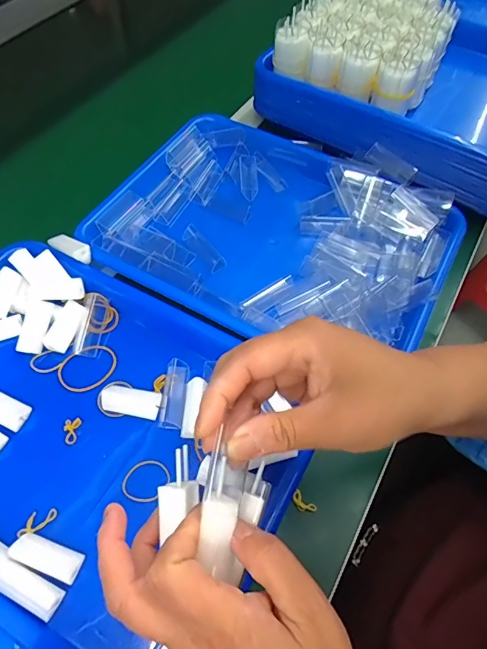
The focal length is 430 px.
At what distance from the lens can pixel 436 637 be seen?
266 millimetres

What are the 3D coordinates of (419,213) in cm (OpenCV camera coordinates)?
(17.8, -11.3, 43.5)

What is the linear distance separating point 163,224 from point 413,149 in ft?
0.863

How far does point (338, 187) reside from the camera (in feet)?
1.469

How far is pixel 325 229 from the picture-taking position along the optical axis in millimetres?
432

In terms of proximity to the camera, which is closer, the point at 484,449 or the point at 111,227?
the point at 484,449

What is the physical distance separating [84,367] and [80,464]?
0.081 meters

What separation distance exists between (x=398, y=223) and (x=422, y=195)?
5.6 cm

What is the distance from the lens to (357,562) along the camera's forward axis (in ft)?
1.284

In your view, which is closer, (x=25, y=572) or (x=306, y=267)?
(x=25, y=572)

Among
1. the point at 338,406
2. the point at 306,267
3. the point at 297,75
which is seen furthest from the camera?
the point at 297,75

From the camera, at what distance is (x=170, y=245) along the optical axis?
41.6 centimetres

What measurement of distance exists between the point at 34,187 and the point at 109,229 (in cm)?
29.6

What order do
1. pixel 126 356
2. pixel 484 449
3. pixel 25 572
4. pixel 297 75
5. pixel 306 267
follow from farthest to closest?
pixel 297 75 > pixel 306 267 > pixel 126 356 > pixel 484 449 > pixel 25 572

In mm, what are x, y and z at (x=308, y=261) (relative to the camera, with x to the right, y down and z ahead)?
(63, -61, 415)

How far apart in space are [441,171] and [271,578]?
405 mm

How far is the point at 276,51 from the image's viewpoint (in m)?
0.463

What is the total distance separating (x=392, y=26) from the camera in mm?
442

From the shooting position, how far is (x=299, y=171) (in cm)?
47.2

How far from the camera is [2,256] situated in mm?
385

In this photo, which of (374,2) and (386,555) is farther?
(374,2)

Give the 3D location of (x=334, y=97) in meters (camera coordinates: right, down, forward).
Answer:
(0.092, -0.230, 0.433)

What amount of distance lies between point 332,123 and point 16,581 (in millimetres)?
487
